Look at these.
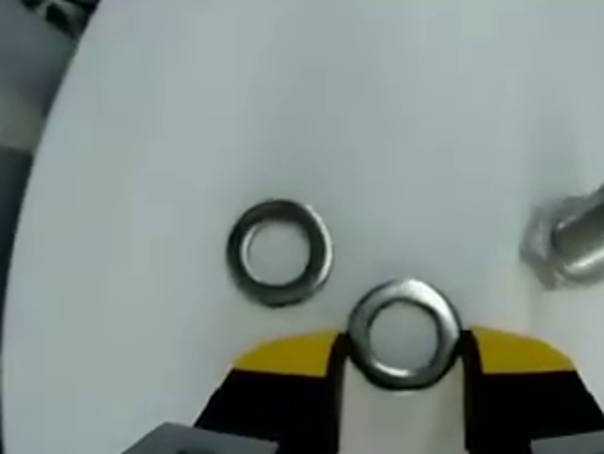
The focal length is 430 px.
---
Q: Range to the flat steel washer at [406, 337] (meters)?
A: 0.129 m
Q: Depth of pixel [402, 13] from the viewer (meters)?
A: 0.159 m
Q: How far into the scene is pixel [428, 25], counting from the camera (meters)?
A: 0.155 m
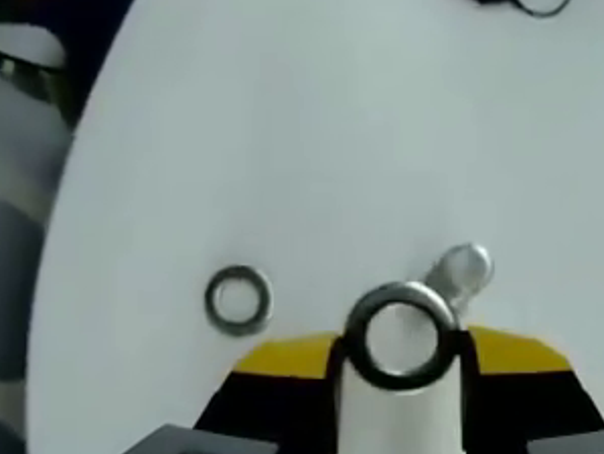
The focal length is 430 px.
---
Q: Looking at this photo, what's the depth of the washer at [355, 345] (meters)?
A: 0.134 m
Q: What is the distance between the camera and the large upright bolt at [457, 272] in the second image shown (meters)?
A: 0.142 m
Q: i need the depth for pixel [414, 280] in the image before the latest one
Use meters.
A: 0.132 m
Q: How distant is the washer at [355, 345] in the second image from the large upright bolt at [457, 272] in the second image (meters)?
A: 0.043 m
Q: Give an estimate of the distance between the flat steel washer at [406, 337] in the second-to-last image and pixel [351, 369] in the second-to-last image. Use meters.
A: 0.020 m
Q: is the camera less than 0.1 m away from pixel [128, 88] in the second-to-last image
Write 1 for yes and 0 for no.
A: 0
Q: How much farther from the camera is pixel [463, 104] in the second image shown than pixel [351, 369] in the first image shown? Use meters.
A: 0.108 m
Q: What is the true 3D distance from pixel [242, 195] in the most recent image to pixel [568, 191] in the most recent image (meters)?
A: 0.186 m
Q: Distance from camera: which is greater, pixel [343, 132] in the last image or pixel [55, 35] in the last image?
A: pixel [55, 35] in the last image
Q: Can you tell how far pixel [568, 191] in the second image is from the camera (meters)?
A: 0.213 m
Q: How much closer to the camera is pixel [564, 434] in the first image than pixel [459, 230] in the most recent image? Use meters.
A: 0.152 m
